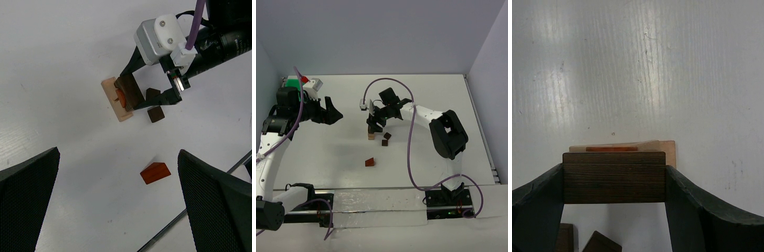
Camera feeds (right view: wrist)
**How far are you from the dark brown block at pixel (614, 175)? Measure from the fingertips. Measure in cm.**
Around 1.4 centimeters

